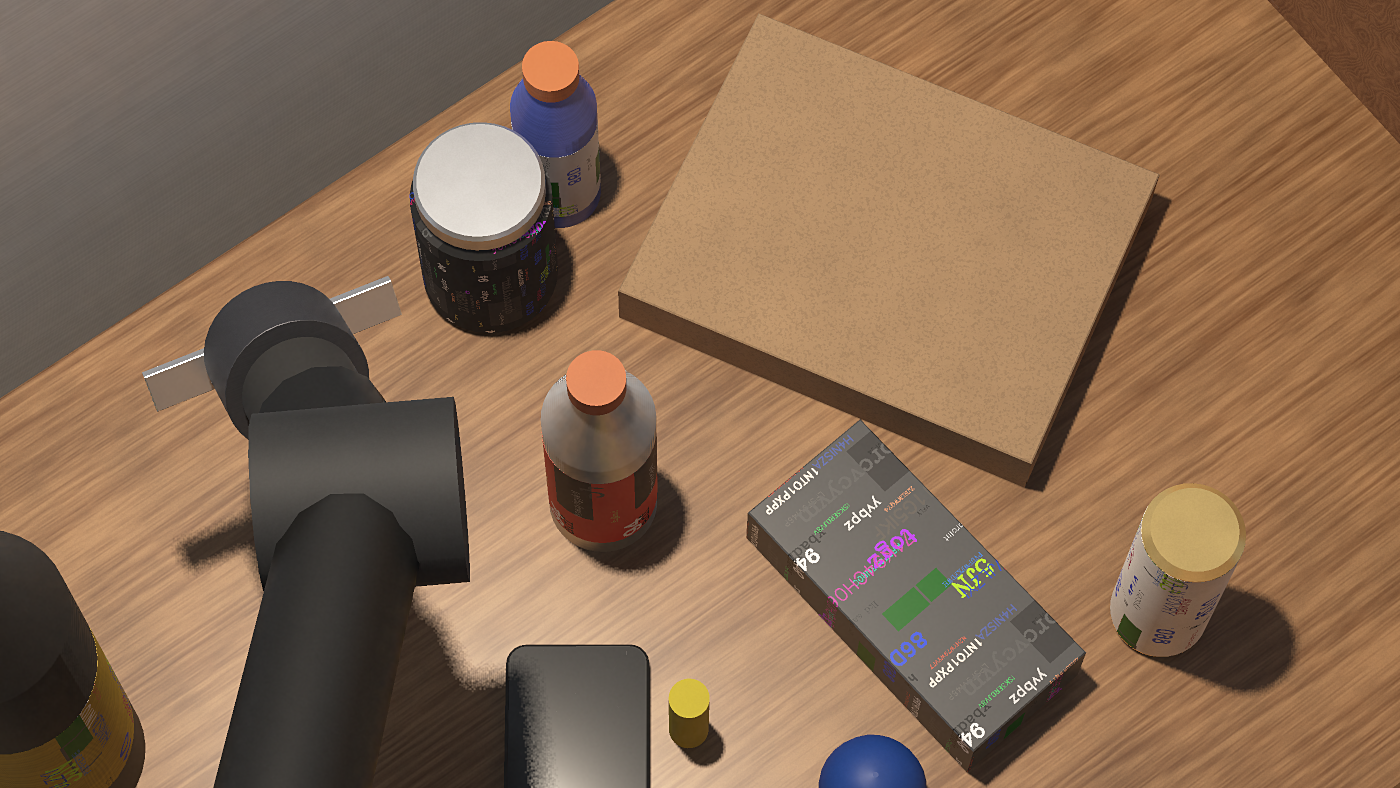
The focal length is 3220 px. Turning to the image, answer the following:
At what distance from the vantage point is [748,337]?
176.7 centimetres

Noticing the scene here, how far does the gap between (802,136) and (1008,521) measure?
24.7cm

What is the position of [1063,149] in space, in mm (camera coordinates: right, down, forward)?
(205, -138, 1812)

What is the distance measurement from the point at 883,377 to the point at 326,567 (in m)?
0.46

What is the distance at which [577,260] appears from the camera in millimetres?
1825

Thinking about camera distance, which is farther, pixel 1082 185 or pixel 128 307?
pixel 128 307

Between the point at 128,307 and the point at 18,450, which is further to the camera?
the point at 128,307

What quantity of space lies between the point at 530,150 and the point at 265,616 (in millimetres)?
410

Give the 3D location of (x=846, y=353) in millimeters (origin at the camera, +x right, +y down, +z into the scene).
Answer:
(80, -22, 1764)

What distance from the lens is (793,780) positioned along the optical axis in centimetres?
171.2

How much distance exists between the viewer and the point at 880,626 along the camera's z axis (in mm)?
1701

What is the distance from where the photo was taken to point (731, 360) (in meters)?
1.80

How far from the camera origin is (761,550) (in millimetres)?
1754

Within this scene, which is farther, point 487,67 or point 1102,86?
point 487,67

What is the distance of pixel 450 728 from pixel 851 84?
43.0cm

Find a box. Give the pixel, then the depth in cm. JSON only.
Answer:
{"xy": [888, 248], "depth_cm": 178.8}

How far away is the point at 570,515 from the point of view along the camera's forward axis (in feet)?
5.64

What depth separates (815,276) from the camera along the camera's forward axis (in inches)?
70.12
